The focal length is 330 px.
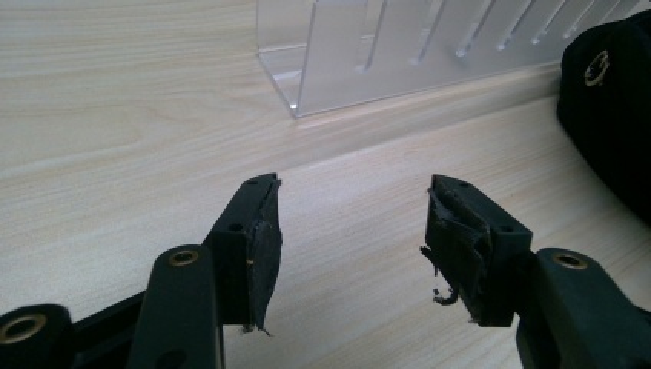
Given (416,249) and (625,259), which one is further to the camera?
(625,259)

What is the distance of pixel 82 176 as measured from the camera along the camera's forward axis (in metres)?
0.15

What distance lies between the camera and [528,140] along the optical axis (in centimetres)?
23.0

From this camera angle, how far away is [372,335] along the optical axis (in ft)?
0.45

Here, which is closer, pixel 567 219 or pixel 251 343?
pixel 251 343

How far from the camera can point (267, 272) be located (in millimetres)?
86

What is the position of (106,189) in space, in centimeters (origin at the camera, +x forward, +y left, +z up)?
(15.1, 10.0, -0.2)

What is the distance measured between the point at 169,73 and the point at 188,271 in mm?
174

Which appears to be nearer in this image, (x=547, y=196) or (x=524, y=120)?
(x=547, y=196)

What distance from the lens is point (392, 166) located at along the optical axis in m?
0.19

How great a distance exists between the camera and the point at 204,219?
0.500ft

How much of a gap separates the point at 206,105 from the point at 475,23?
0.17 metres

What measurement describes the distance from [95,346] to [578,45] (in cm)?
31.8

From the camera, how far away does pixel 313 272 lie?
148mm

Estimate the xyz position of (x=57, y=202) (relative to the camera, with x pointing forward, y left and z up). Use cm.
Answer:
(14.4, 11.7, -0.8)

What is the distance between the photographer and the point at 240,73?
0.21 metres

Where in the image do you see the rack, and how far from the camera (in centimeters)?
(399, 53), 18.9 centimeters

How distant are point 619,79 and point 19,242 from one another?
0.32 metres
